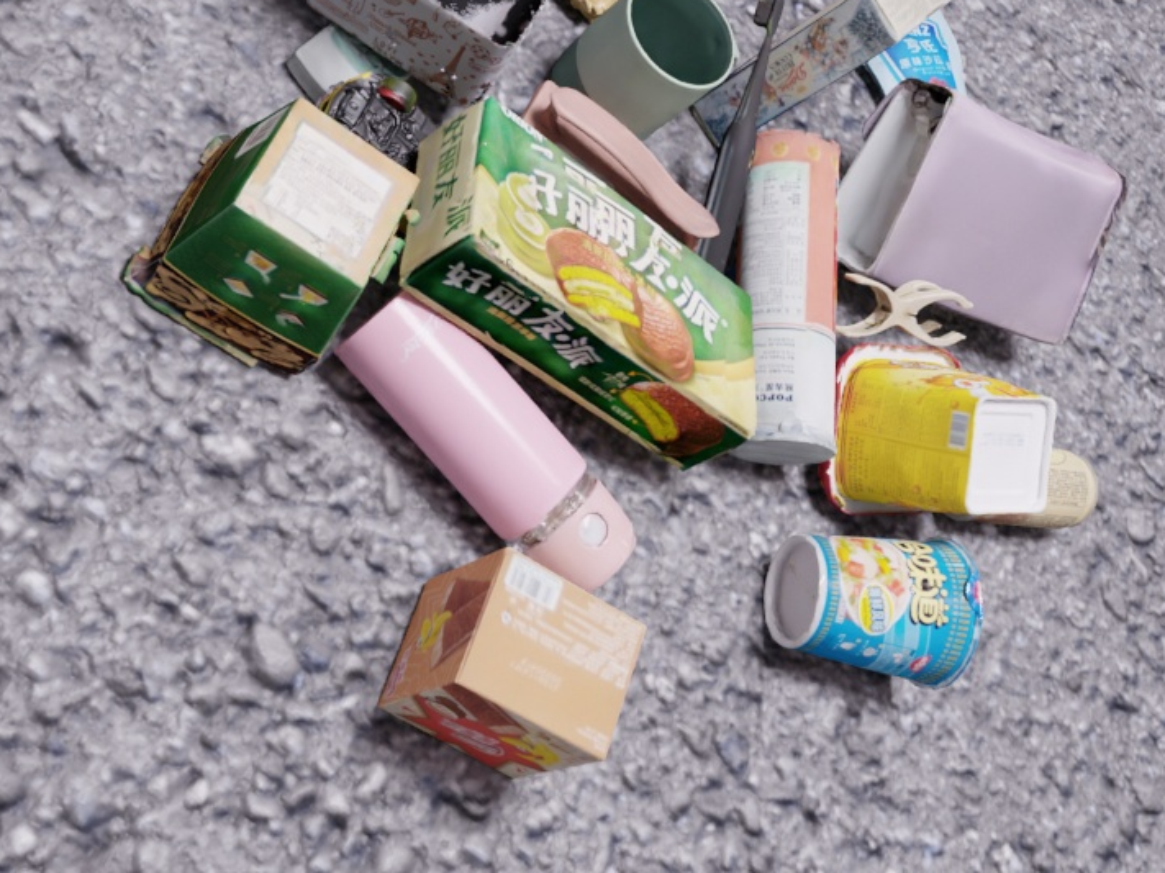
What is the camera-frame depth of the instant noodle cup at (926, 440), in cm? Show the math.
Edge pixels: (836, 427), (1054, 427)
True size across the line of sight ≈ 14.3 cm
Size in the image = 1054 − 836 = 218 px
Focal length ≈ 1500 px
Depth = focal length × true size / size in the image = 1500 × 14.3 / 218 = 98.4 cm
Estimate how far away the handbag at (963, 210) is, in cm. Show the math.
Edge pixels: (849, 164), (1097, 260)
True size across the line of sight ≈ 19.4 cm
Size in the image = √((1097 − 849)² + (260 − 164)²) = 266 px
Depth = focal length × true size / size in the image = 1500 × 19.4 / 266 = 109.4 cm
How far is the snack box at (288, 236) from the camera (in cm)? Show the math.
Edge pixels: (357, 135), (206, 340)
True size across the line of sight ≈ 13.7 cm
Size in the image = √((357 − 206)² + (340 − 135)²) = 255 px
Depth = focal length × true size / size in the image = 1500 × 13.7 / 255 = 80.6 cm
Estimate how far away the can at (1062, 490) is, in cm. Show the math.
Edge pixels: (996, 525), (1075, 453)
True size across the line of sight ≈ 7.6 cm
Size in the image = √((1075 − 996)² + (525 − 453)²) = 107 px
Depth = focal length × true size / size in the image = 1500 × 7.6 / 107 = 106.5 cm
